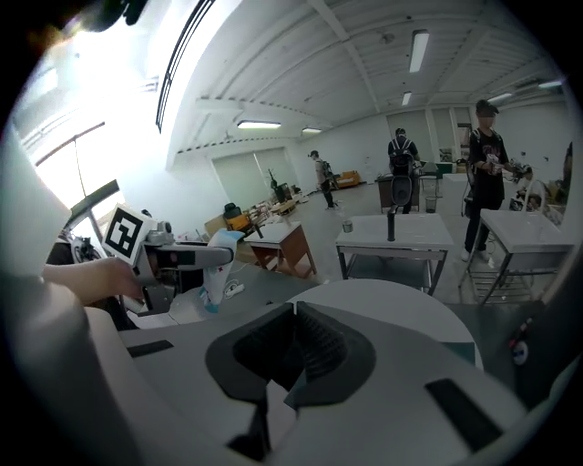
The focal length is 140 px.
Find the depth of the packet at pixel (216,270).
0.20 meters
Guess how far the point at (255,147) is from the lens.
4.44 meters
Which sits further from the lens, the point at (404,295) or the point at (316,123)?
The point at (316,123)
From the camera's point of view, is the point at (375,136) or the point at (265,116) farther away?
The point at (375,136)
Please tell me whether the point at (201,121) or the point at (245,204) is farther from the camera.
The point at (245,204)
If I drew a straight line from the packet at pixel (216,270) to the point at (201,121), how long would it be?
3.32 meters
